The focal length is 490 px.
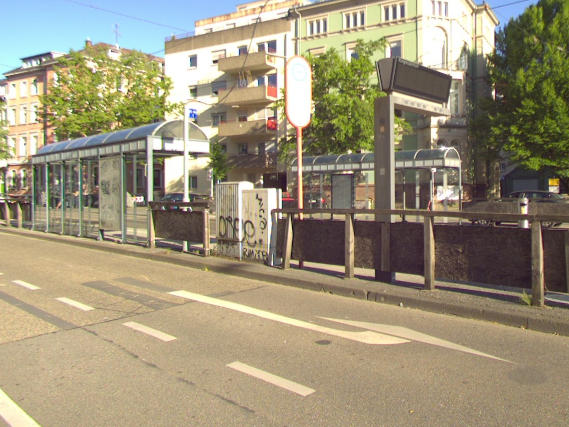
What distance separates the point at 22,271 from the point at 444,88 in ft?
27.5

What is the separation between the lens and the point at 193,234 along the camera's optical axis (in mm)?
10528

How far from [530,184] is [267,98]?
90.6 feet

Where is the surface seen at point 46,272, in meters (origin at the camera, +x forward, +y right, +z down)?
(9.90, -4.34, 1.04)

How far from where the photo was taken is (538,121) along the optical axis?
1137 inches

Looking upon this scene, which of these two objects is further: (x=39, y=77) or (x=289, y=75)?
(x=39, y=77)

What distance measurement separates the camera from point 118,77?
143 feet

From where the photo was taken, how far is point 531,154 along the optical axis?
92.9ft

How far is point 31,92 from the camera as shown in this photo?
6246 cm

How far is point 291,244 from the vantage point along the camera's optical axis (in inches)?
331

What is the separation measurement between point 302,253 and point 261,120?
1399 inches

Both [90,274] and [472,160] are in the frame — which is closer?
[90,274]

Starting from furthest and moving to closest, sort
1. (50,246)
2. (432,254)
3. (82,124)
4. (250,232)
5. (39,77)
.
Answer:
(39,77), (82,124), (50,246), (250,232), (432,254)

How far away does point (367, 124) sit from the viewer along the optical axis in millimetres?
29565

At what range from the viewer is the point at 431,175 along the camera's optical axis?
1958 centimetres

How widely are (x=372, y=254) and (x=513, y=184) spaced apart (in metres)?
46.5

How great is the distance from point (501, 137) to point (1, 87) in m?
62.5

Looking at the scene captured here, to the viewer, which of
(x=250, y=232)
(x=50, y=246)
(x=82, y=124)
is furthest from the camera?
(x=82, y=124)

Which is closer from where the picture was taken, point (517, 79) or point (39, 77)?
point (517, 79)

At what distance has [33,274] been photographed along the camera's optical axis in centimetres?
969

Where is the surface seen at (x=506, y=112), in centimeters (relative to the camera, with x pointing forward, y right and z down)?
(3319, 1584, -701)

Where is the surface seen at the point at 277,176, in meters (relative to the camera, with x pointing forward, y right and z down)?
(47.86, -0.55, -3.43)

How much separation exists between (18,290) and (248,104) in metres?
36.1
